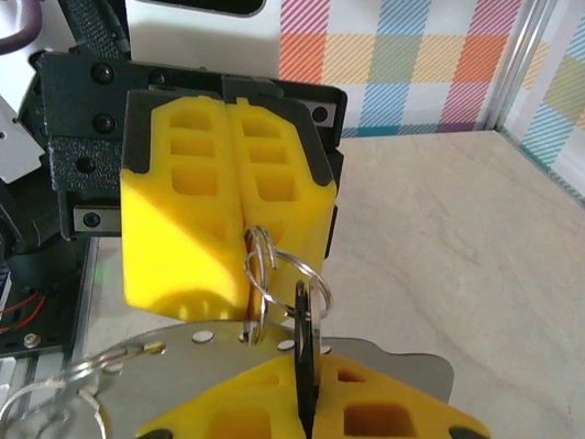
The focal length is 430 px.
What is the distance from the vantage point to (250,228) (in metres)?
0.089

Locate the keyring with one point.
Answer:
[285,267]

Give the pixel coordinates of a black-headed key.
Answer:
(302,324)

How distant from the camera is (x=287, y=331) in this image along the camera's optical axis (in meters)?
0.087

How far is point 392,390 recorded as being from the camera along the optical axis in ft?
0.242

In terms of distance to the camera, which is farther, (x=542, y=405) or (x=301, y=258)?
(x=542, y=405)

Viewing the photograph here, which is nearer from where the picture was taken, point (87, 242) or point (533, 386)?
point (533, 386)

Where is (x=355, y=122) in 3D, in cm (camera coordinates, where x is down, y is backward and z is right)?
(-18.4, -82.1, 12.1)

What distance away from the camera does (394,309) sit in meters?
0.485

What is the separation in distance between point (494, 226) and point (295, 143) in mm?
576

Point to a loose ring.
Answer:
(47, 427)

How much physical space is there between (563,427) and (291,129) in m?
0.433

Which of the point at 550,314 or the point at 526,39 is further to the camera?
the point at 526,39

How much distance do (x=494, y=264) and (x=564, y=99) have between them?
0.375m

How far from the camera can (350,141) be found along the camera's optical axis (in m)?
0.760

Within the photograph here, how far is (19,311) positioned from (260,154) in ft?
1.431

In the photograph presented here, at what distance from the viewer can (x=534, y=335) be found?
471 mm

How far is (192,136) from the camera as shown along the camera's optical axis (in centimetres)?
10.5

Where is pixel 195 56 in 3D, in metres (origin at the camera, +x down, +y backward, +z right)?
(-0.056, -0.148, -0.033)

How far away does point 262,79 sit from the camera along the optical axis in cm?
14.1
